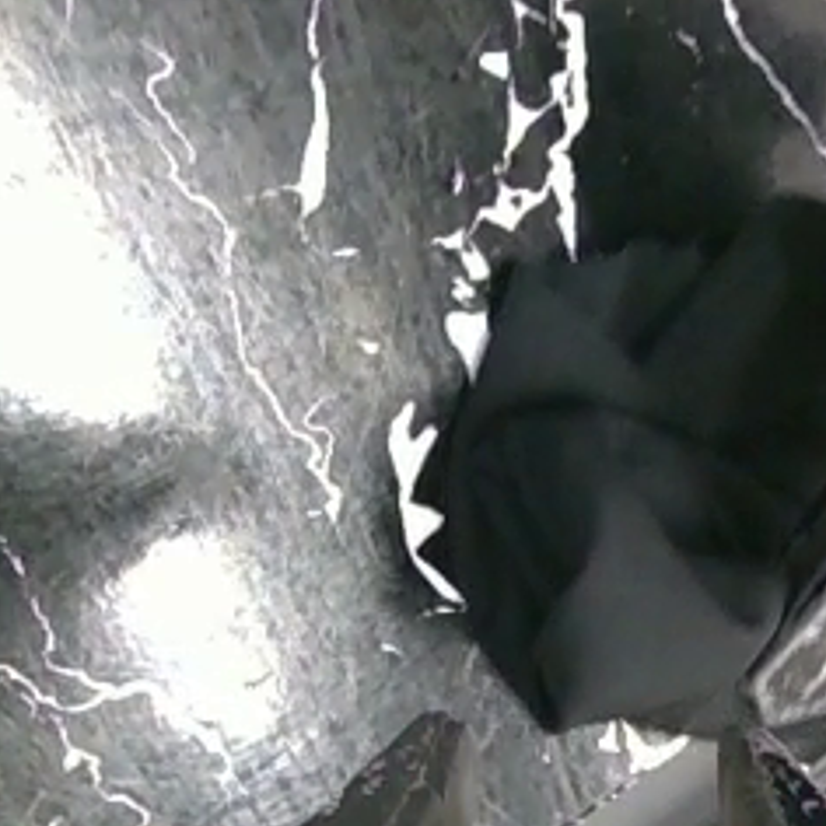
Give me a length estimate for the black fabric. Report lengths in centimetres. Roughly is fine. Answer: About 9 centimetres.
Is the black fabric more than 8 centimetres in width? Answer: Nope.
